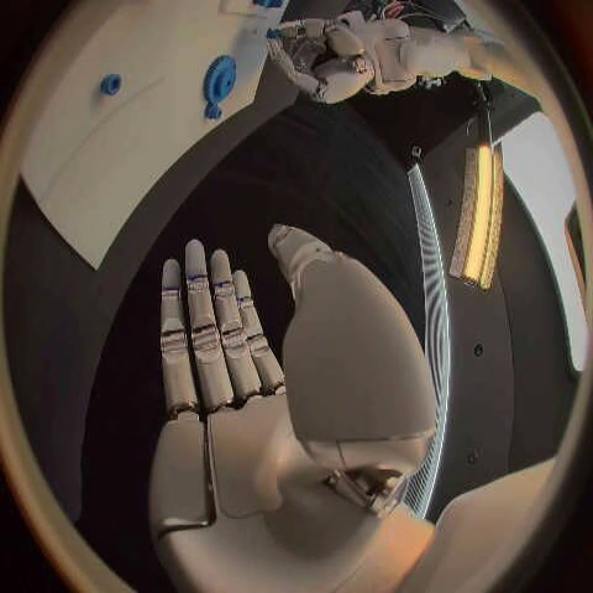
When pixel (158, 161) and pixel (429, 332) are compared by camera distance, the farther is pixel (429, 332).
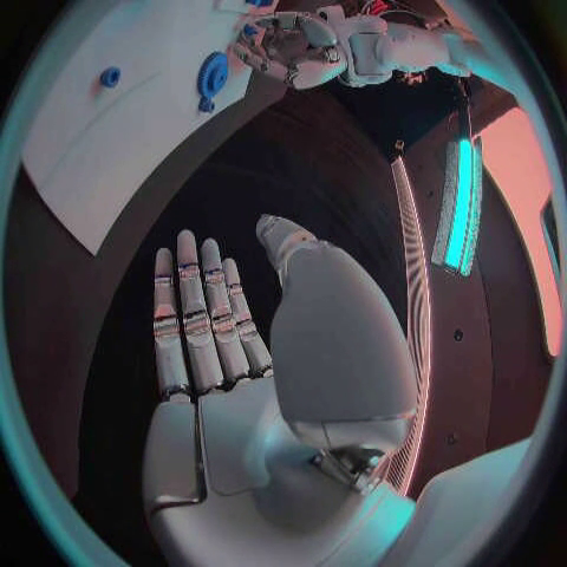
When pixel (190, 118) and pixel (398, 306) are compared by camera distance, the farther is pixel (398, 306).
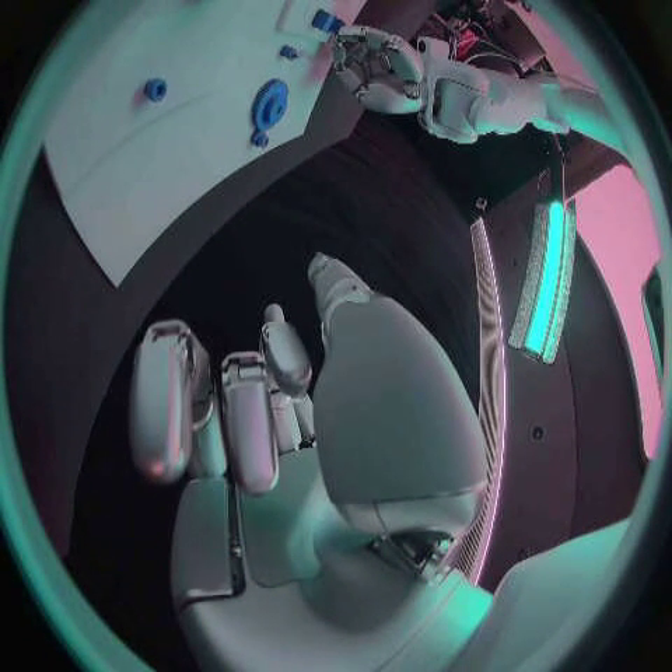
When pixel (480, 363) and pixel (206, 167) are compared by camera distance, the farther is pixel (480, 363).
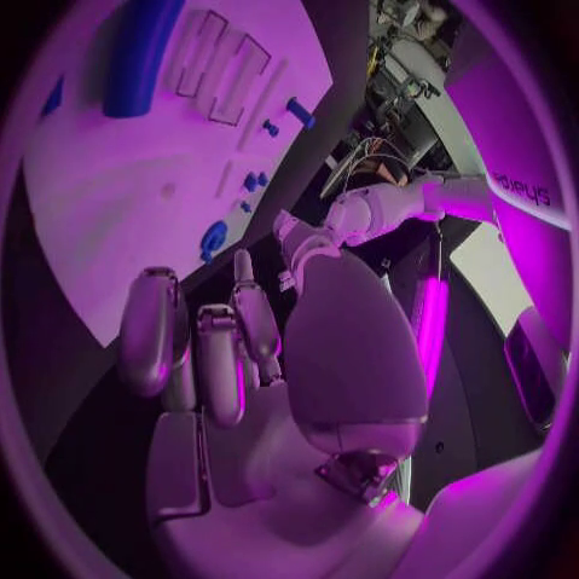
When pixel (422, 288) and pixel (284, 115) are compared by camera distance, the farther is pixel (422, 288).
